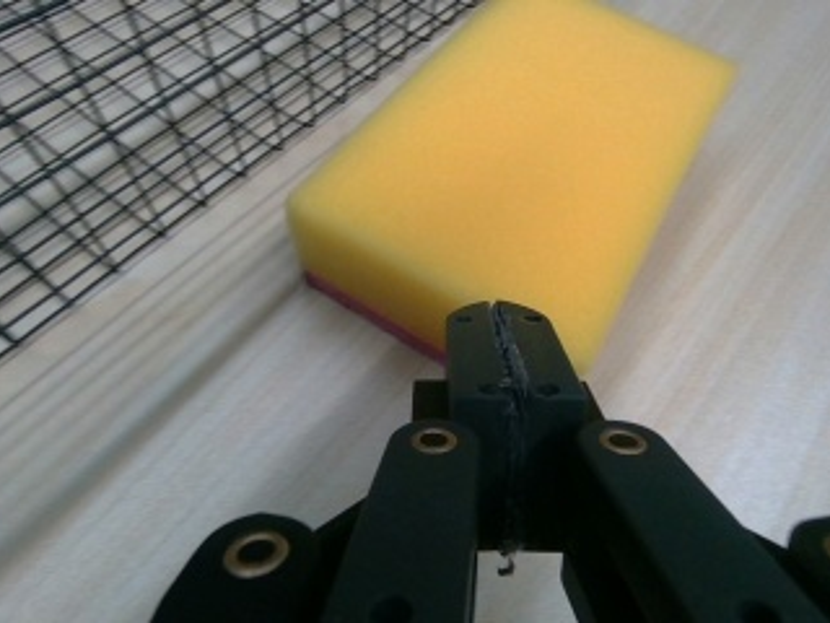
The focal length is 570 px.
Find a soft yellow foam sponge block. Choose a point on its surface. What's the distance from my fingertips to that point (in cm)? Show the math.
Where the fingertips would meet: pixel (491, 349), depth ~ 11.4 cm
Soft yellow foam sponge block: pixel (491, 195), depth ~ 12.4 cm
Ahead = object depth - fingertip depth = 12.4 - 11.4 = 1.0 cm
Right of the fingertips ~ 0.1 cm
Down from the fingertips ~ -3.3 cm
Distance = sqrt(ahead**2 + right**2 + down**2) = sqrt(1.0**2 + 0.1**2 + (-3.3)**2) = 3.4 cm
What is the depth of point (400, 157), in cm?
12.7
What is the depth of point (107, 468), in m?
0.118
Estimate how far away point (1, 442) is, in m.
0.118
